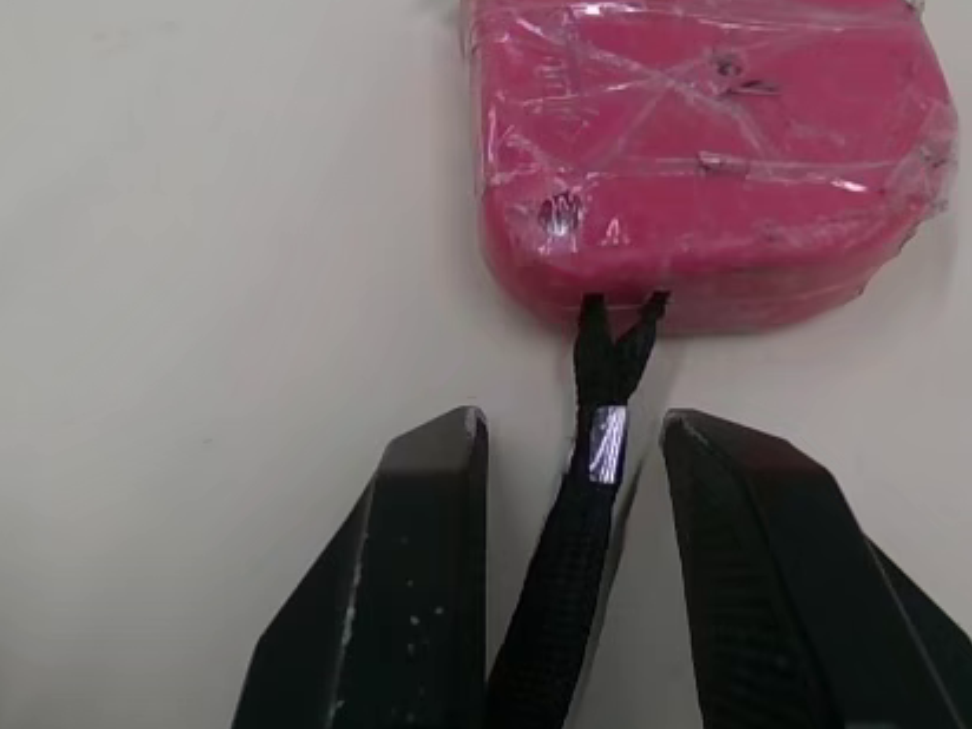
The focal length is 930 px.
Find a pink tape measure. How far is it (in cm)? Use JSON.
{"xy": [694, 102], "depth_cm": 10.6}
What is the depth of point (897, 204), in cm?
10.1
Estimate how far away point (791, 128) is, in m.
0.105
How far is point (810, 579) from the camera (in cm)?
6.6
